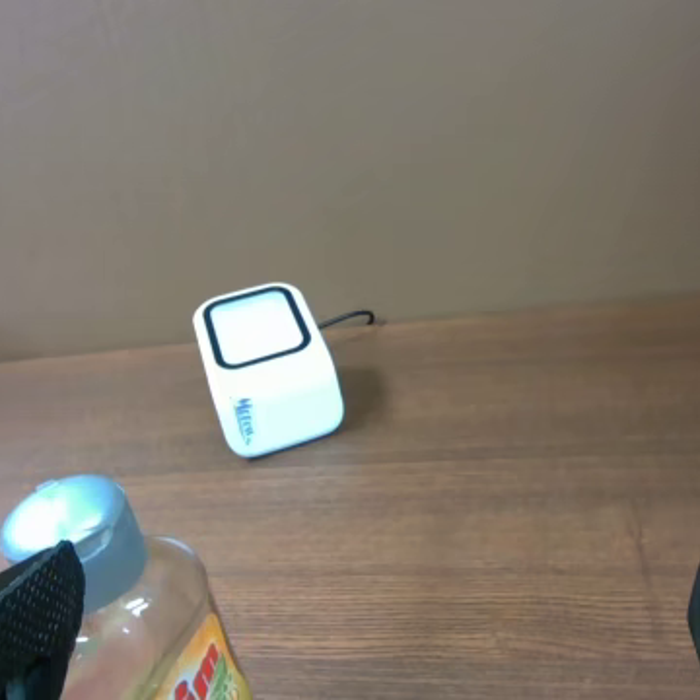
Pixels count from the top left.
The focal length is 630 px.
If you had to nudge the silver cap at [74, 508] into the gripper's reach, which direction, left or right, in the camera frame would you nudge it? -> right
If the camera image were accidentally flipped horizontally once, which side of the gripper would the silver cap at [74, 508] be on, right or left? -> right
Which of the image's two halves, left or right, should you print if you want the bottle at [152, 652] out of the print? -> right
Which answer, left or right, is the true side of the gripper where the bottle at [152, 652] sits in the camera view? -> left
